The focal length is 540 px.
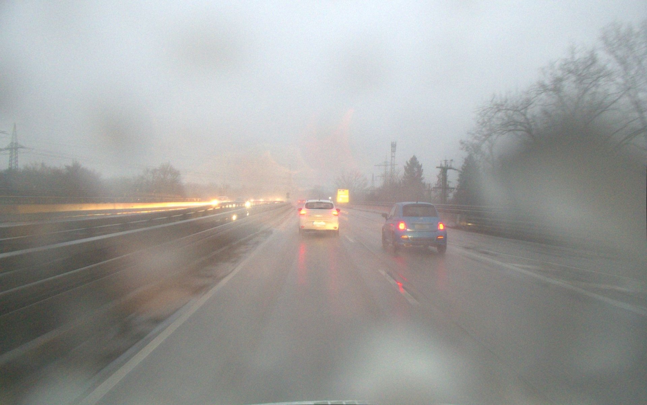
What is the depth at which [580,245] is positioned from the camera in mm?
19649

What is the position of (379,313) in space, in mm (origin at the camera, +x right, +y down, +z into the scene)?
(714, 1508, 7582)

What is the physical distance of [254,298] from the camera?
8.41m

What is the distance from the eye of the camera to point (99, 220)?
1071cm

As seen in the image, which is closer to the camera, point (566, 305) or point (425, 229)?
point (566, 305)

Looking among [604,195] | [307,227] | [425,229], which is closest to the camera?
[425,229]

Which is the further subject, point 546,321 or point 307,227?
point 307,227

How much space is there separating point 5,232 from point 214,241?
952 cm

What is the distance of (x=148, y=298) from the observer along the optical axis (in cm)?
814

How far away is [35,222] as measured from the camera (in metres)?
8.03

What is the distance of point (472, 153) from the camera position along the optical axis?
15341 mm

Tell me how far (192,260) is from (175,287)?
2.74 m

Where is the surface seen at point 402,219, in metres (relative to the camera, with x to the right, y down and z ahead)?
(2.10, 0.54, 15.47)

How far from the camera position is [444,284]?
15.3m

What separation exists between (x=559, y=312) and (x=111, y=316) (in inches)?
234

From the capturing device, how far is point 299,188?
2206 cm

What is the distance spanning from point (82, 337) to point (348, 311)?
11.2 ft

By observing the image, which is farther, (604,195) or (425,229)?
(604,195)

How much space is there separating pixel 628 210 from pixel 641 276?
45.9ft

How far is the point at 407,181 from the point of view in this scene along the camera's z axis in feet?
50.7

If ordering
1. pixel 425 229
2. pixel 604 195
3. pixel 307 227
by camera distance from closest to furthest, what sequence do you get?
pixel 425 229 < pixel 307 227 < pixel 604 195

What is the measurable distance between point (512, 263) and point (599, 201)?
1460 cm

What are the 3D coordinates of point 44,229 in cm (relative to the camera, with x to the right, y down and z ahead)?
(-432, 43, 827)
